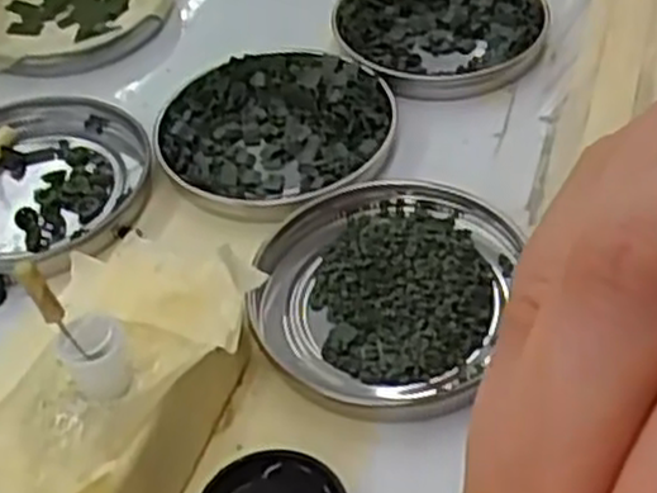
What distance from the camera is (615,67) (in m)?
0.33

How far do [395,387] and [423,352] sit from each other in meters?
0.01

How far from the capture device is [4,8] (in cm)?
40.0

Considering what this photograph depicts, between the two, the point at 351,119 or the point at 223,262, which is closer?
the point at 223,262

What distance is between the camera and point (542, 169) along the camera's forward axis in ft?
1.00

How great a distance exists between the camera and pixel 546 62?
13.68 inches

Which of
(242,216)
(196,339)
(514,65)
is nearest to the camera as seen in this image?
(196,339)

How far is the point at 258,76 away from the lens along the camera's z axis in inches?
13.45

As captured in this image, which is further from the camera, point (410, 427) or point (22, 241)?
point (22, 241)

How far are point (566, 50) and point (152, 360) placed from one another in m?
0.20

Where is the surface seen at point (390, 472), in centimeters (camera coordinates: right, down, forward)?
(1.5, 5.5, 24.0)

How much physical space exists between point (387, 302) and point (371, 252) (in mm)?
16

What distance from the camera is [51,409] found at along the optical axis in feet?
0.72

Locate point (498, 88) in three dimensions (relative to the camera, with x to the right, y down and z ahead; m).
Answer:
(0.060, -0.056, 0.337)

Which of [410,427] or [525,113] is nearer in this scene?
[410,427]

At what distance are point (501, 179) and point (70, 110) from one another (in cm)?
15.2

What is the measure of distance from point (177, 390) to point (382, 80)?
0.488ft

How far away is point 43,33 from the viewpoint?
388 mm

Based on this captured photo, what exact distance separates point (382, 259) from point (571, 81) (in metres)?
0.11

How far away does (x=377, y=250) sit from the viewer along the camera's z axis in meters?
0.28

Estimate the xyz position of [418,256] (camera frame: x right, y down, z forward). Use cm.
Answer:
(2.6, 0.3, 27.5)

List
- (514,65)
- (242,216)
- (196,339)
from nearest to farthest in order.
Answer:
(196,339)
(242,216)
(514,65)

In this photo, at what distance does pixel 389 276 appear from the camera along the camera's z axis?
274 mm
